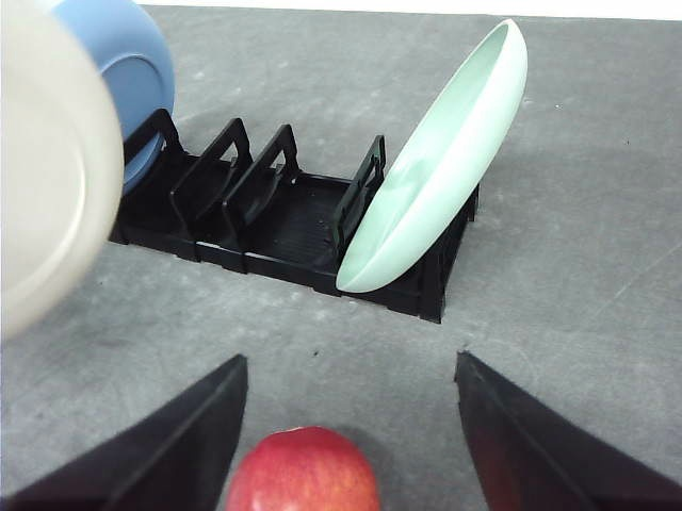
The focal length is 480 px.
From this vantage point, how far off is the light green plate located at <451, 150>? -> ~236 mm
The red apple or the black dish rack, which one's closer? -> the red apple
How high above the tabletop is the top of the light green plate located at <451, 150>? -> ~175 mm
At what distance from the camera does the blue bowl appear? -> ~389 mm
